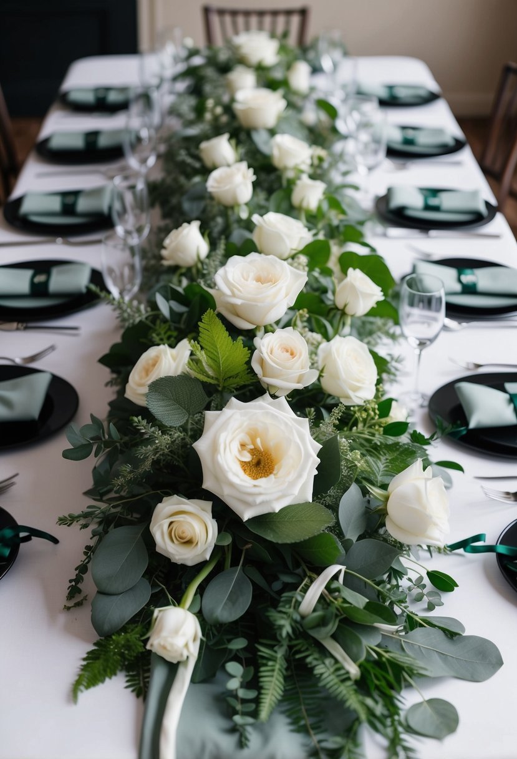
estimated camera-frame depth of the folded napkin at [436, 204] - 2.65 metres.
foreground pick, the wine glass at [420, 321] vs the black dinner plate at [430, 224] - The wine glass.
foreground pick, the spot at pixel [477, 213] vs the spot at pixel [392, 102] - The spot at pixel [477, 213].
